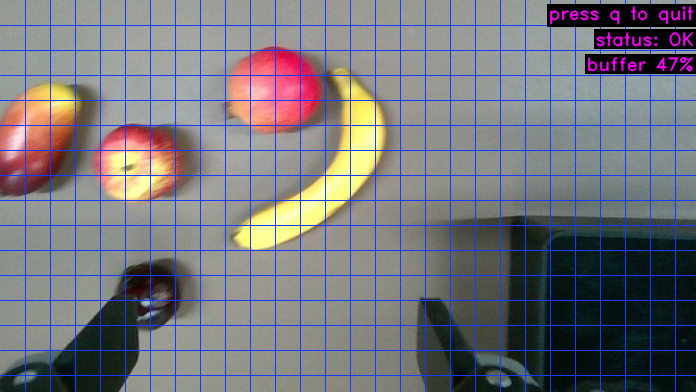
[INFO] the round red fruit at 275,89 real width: 0.080 m
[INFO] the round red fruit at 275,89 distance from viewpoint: 0.391 m
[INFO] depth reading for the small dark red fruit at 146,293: 0.433 m
